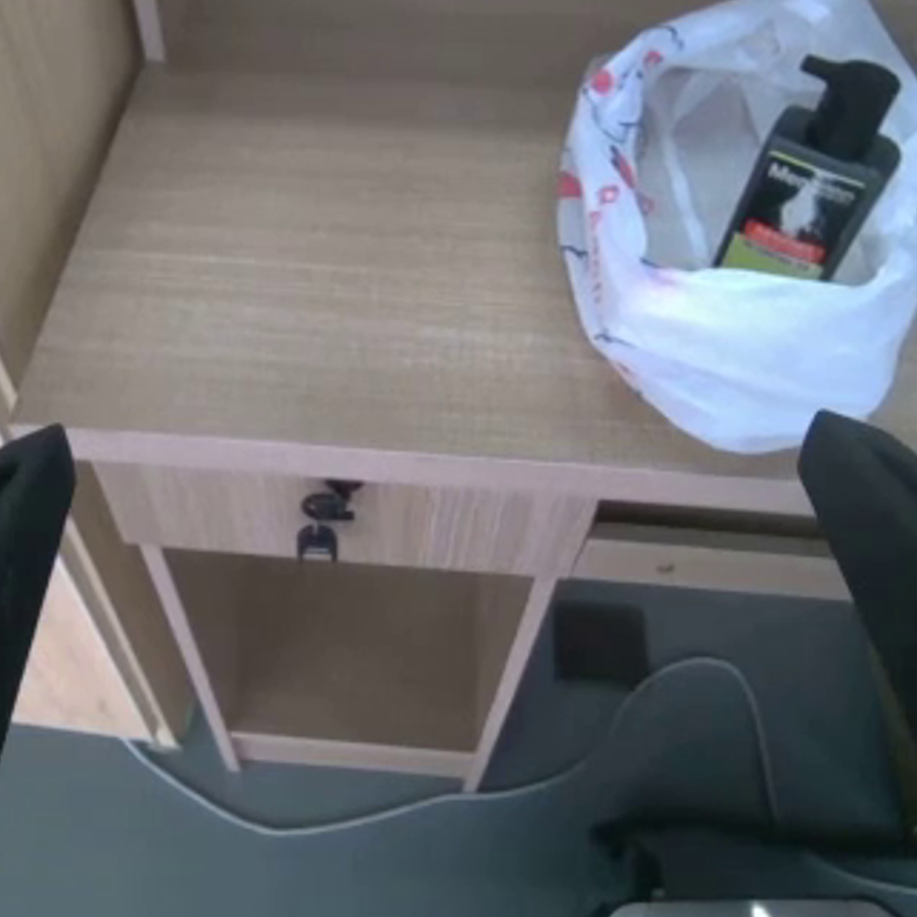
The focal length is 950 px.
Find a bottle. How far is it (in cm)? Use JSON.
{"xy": [824, 164], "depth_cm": 46.8}
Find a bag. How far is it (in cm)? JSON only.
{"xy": [749, 349], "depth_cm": 43.4}
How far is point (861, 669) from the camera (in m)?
1.18
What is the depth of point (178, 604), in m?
0.73
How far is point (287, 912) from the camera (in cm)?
101.8
